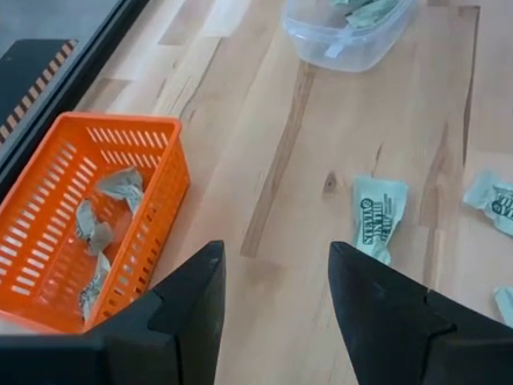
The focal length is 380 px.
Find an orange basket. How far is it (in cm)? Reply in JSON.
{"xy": [25, 275], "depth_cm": 27.1}
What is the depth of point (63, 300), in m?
0.274
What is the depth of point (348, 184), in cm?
26.5
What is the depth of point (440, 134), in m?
0.266
